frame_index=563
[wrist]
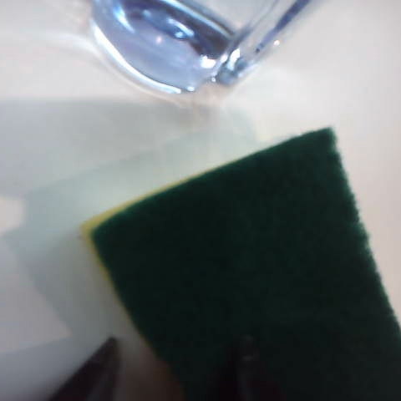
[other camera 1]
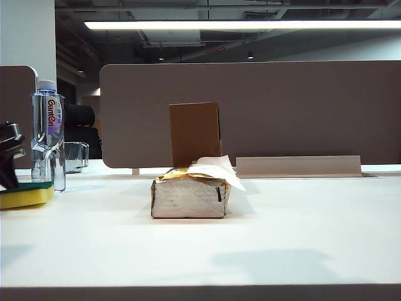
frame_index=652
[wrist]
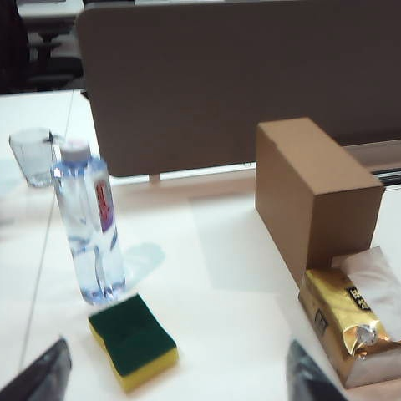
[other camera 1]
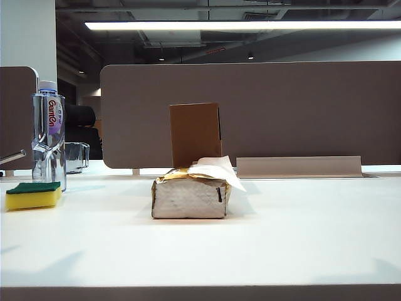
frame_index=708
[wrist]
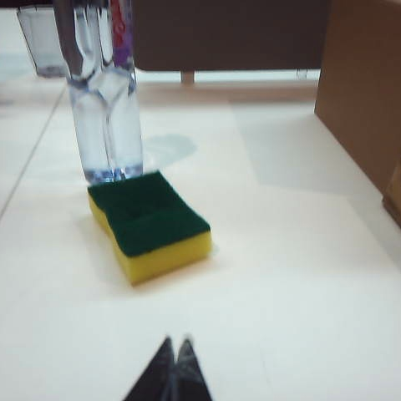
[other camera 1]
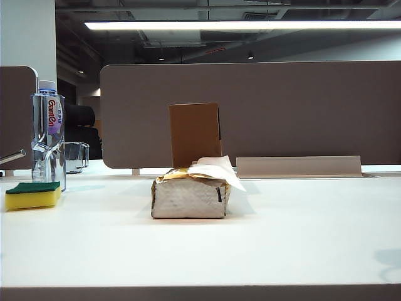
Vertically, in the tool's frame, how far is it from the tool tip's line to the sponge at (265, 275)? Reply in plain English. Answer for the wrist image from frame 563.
In the end effector's frame, the sponge at (265, 275)'s up/down displacement from the approach line is 0.5 centimeters up.
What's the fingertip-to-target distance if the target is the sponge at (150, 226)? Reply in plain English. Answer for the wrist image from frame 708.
Measured at the fingertips, my distance to the sponge at (150, 226) is 20.4 centimeters.
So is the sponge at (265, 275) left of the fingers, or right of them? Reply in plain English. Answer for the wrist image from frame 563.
To grasp the sponge at (265, 275), the jaws have to slide right.
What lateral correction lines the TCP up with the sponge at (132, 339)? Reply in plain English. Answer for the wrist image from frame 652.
The side-to-side move that centers the gripper on the sponge at (132, 339) is 8.8 centimeters to the left.
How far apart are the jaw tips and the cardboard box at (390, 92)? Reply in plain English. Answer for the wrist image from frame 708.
The separation between the fingertips and the cardboard box at (390, 92) measures 35.2 centimeters.
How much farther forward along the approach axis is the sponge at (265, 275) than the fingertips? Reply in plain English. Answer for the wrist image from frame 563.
The fingertips would draw level with the sponge at (265, 275) after a forward move of 2.4 centimeters.
